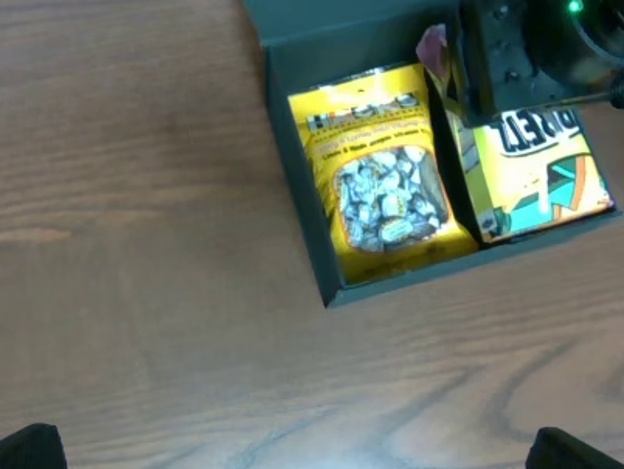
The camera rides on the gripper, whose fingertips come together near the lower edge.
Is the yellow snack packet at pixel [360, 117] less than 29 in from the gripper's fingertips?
Yes.
